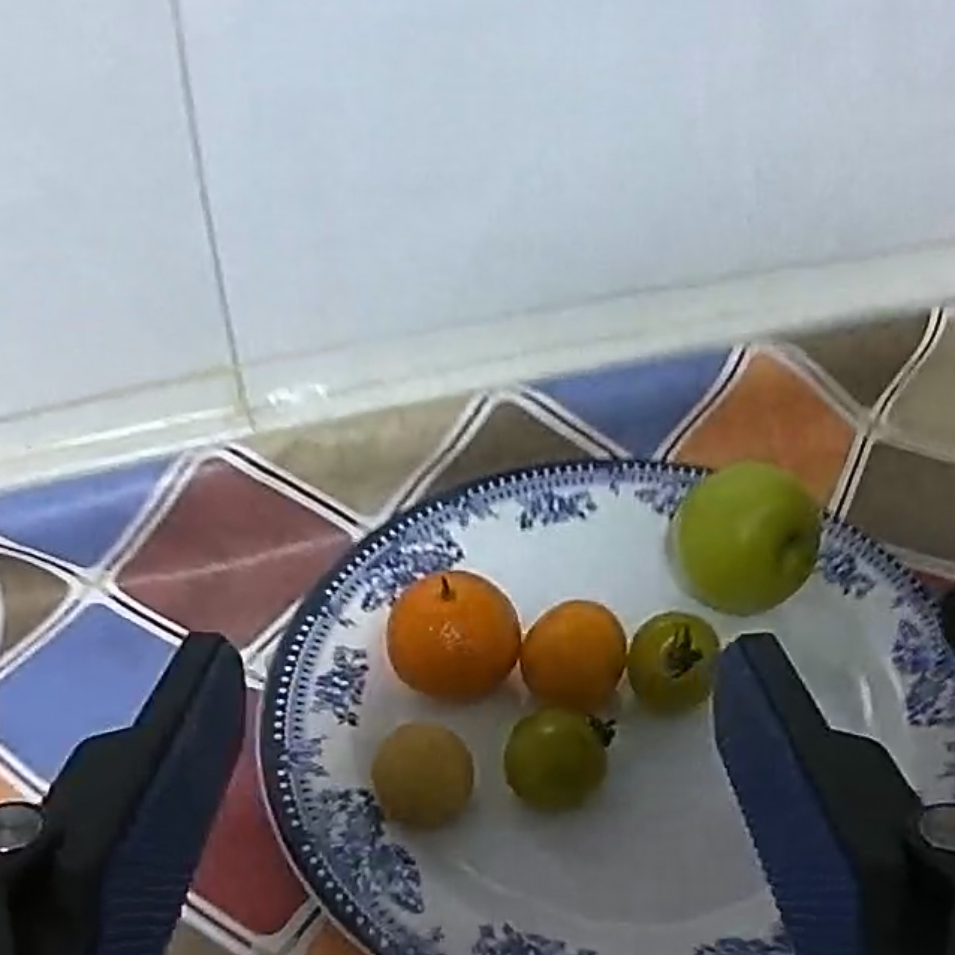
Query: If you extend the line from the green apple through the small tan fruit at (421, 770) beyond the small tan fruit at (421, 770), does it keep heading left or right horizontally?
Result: Left
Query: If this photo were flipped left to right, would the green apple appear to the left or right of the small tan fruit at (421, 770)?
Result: Left
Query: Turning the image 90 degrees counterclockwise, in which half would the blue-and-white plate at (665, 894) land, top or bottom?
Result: Top
